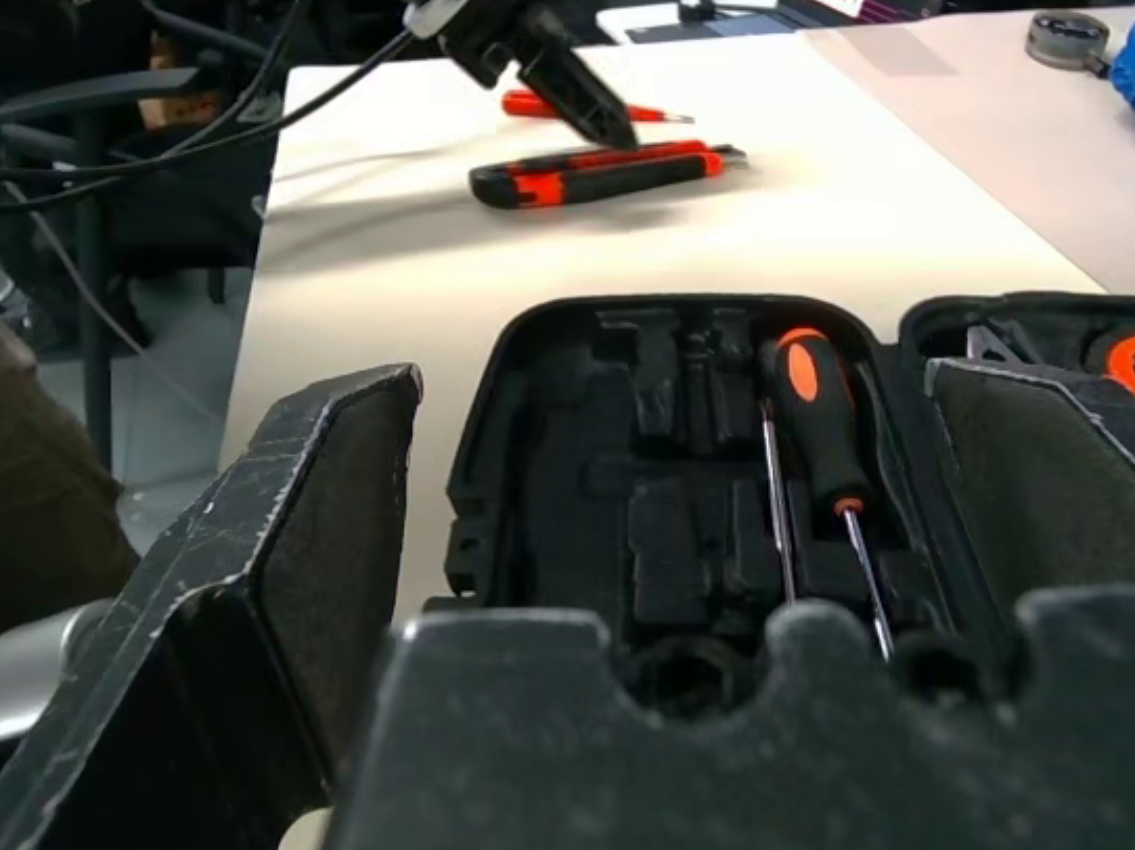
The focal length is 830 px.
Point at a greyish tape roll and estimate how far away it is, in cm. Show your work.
Pixel: (1071, 40)
Endpoints: (1028, 31), (1104, 48)
Span in the image = sqrt((1104 - 1028)^2 + (48 - 31)^2) = 78 px
True span ≈ 5.0 cm
Depth = focal length * true span / span in the image = 830 * 5.0 / 78 = 53.2 cm
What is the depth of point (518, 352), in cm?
29.1
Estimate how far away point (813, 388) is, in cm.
27.5
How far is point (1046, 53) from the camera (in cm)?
57.9
